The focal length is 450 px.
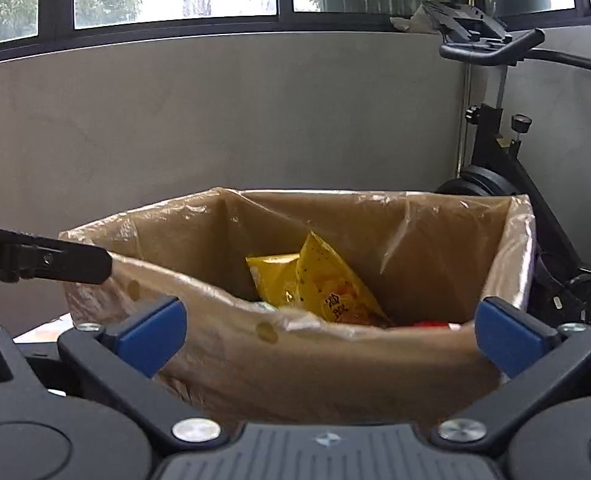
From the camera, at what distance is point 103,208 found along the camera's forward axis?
3.874 ft

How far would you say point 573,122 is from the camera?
109.3 centimetres

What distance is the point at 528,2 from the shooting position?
4.203 feet

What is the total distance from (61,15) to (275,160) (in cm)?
81.0

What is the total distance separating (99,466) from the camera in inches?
2.00

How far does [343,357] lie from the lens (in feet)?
0.544

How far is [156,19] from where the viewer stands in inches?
48.28

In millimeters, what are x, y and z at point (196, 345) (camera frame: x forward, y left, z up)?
(211, 48, -51)

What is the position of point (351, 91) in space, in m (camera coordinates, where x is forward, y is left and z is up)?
(1.332, -0.169, 0.453)

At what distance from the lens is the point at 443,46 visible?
0.904m

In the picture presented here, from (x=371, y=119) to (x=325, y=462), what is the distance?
4.605ft

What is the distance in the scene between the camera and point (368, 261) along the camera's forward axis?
1.223 feet

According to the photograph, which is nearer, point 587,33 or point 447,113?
point 587,33

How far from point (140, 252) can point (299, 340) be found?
0.228 metres

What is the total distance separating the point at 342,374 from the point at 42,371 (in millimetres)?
115

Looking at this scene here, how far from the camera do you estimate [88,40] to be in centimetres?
113.9

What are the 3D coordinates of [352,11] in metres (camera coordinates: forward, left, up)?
(1.459, -0.196, 0.812)

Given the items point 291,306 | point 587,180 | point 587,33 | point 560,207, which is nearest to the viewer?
point 291,306

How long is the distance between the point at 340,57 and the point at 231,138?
0.415 metres

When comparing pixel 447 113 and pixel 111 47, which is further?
pixel 447 113

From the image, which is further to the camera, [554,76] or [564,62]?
[554,76]

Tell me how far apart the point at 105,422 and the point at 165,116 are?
1.214m

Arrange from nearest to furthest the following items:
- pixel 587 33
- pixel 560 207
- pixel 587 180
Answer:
pixel 587 33 → pixel 587 180 → pixel 560 207
